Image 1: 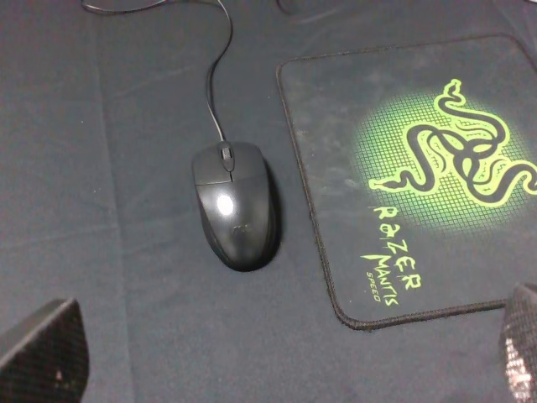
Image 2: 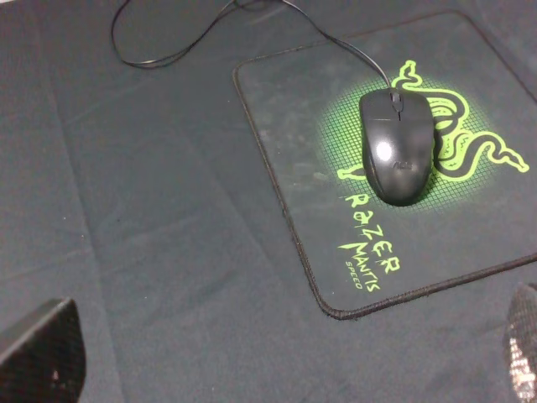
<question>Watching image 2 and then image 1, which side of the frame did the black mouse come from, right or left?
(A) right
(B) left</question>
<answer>(A)</answer>
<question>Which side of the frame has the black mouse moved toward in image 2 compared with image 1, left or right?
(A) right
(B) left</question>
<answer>(A)</answer>
